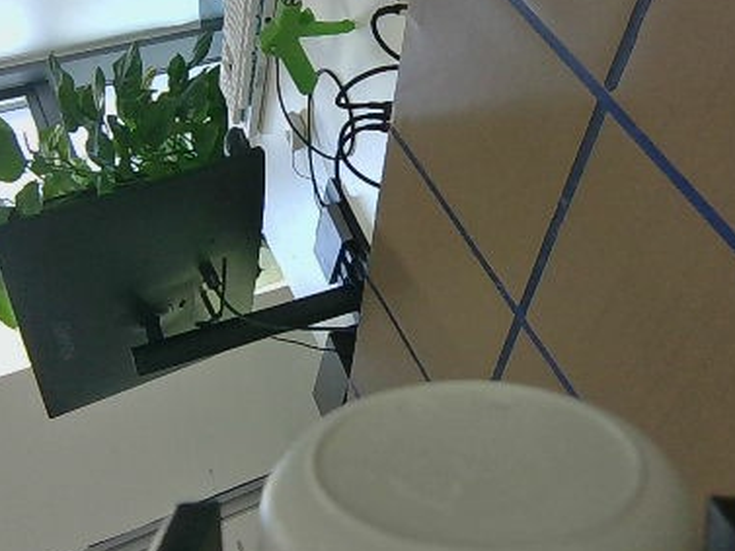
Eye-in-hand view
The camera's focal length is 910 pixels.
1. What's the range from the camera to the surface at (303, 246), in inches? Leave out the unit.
58.0
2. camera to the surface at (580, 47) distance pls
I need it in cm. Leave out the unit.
56.2
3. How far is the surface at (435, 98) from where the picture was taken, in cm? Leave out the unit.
76.0
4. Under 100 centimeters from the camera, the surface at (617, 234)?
yes
